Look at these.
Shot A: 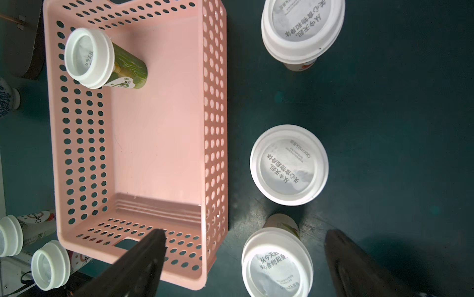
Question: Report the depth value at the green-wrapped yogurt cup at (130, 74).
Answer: 25.5 centimeters

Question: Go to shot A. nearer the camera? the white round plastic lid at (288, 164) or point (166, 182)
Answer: the white round plastic lid at (288, 164)

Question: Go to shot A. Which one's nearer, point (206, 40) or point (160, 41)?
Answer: point (206, 40)

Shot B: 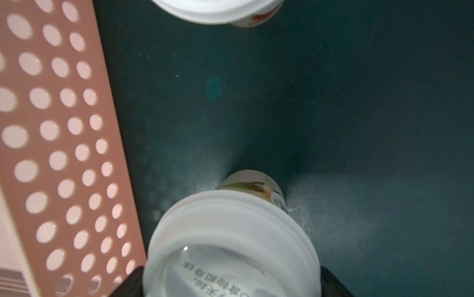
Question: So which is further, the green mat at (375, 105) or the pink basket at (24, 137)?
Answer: the green mat

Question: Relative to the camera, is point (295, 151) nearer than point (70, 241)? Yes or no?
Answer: no

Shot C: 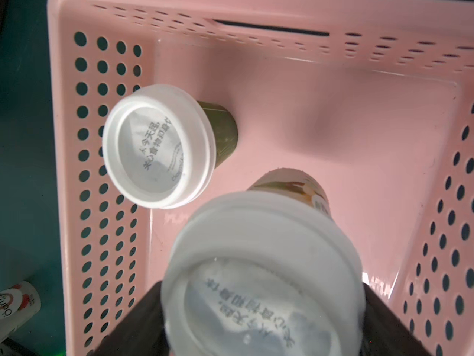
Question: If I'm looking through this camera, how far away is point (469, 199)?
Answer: 12.7 centimeters

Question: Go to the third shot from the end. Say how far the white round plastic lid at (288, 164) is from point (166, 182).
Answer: 21.9 centimeters

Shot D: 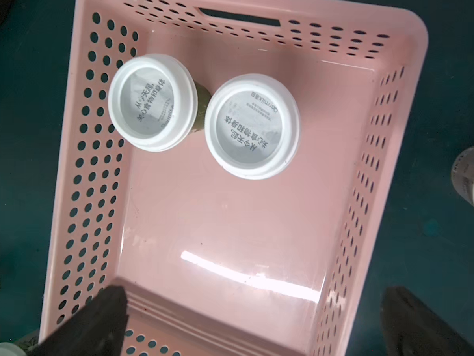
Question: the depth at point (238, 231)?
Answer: 28.5 centimeters

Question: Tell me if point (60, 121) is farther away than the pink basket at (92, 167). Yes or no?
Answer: yes

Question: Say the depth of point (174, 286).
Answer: 31.6 centimeters

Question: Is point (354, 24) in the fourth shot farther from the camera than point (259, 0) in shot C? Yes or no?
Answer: yes

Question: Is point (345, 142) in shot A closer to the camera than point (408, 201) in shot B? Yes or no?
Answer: no

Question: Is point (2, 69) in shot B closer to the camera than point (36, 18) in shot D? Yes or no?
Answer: yes

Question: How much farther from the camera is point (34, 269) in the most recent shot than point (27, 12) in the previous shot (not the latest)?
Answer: 9.9 centimeters

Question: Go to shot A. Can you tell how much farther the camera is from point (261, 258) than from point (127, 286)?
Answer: 10.1 centimeters

